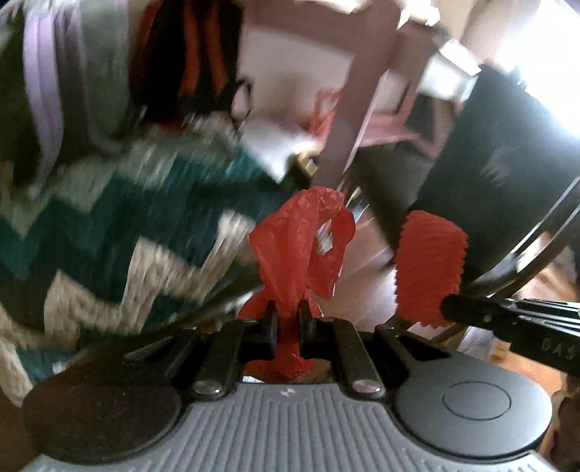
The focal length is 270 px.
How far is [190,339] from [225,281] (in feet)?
1.413

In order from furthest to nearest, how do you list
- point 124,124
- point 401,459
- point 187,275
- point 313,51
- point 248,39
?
point 313,51, point 248,39, point 124,124, point 187,275, point 401,459

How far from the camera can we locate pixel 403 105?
4.303ft

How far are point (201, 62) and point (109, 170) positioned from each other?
12.91 inches

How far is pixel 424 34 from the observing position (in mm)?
286

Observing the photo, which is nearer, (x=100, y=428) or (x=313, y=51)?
(x=100, y=428)

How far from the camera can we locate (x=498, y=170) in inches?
10.86

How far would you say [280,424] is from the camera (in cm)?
4.7

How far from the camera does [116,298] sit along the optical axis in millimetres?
330

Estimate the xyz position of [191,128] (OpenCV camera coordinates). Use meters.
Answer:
(-0.235, -0.275, 0.601)

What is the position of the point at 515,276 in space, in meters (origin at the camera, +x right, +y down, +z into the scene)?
(0.535, 0.085, 0.461)

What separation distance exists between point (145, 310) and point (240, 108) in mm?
564

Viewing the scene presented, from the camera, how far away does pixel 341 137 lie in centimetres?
47.4

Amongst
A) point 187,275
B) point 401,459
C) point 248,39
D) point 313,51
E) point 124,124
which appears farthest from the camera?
point 313,51

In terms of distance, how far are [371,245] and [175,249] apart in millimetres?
822

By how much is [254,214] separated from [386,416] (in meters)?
0.422

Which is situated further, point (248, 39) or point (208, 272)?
point (248, 39)

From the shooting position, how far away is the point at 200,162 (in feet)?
1.717

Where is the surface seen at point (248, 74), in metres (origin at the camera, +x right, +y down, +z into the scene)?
(-0.118, -0.505, 0.714)

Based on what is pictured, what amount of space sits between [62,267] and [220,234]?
263 millimetres

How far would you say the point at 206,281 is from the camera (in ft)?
1.483

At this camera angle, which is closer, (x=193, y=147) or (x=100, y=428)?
(x=100, y=428)

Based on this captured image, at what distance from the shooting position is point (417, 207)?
430mm
